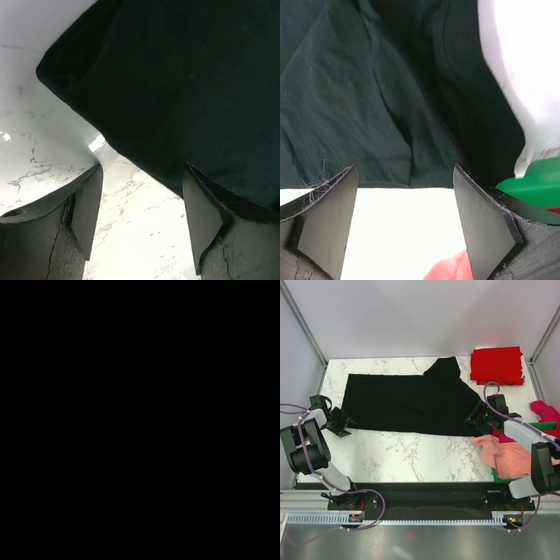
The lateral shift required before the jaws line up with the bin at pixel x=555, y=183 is 77 millimeters to the right.
